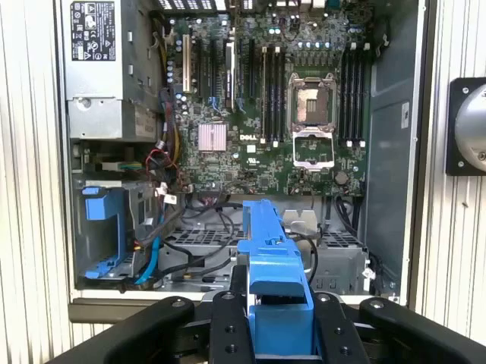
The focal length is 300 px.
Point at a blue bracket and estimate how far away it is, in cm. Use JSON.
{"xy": [281, 327], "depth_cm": 10.2}
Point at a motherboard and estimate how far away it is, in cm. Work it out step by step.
Position in the image: (269, 83)
Opposite edges: (175, 98), (367, 98)
Size in pixels = 367 - 175 = 192 px
Real size ~ 30.7 cm
Distance from the camera = focal length * real size / size in pixels = 300 * 30.7 / 192 = 48.0 cm
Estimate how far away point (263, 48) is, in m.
0.451
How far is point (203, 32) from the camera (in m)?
0.473
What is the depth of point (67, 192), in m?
0.353
